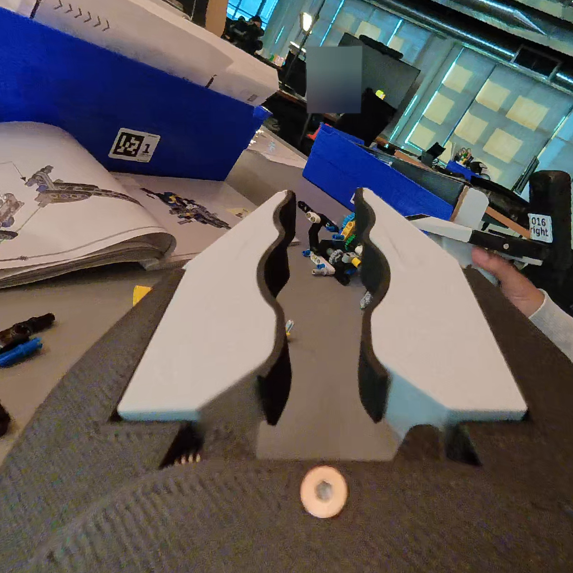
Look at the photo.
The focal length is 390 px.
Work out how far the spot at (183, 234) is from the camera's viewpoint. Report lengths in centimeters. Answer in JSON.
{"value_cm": 32.1}

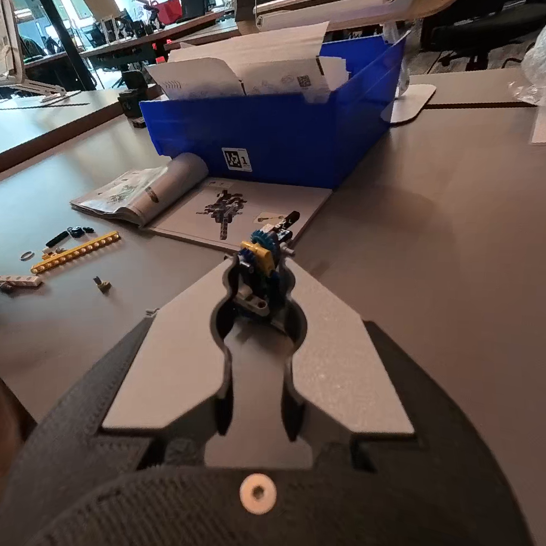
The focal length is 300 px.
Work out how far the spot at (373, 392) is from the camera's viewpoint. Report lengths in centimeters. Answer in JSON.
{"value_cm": 7.1}

